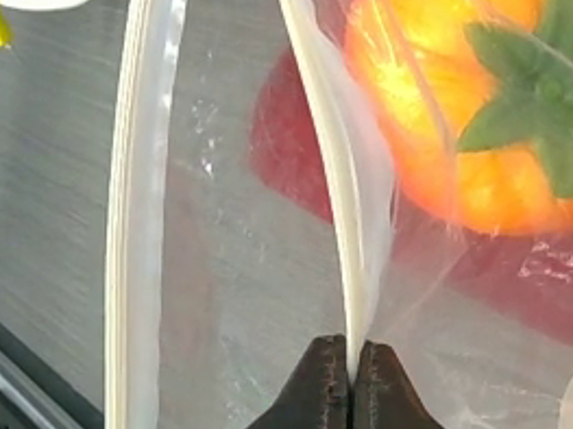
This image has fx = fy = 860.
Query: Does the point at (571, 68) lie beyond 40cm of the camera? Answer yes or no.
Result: No
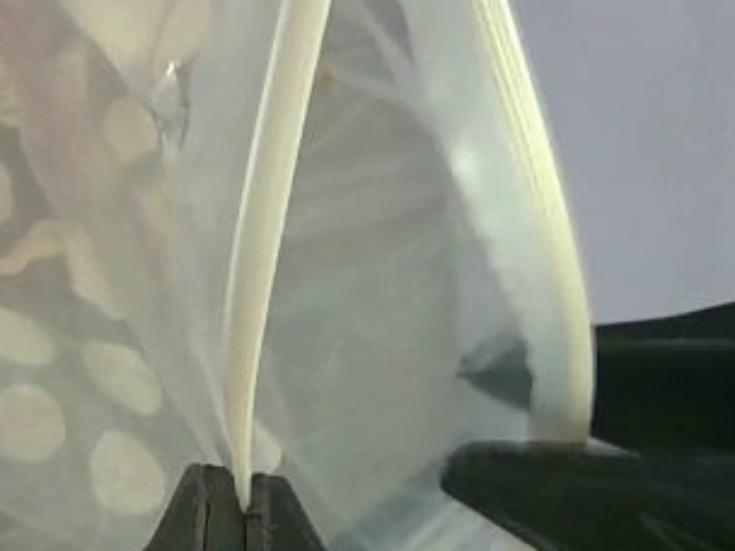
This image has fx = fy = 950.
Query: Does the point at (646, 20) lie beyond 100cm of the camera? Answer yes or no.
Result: No
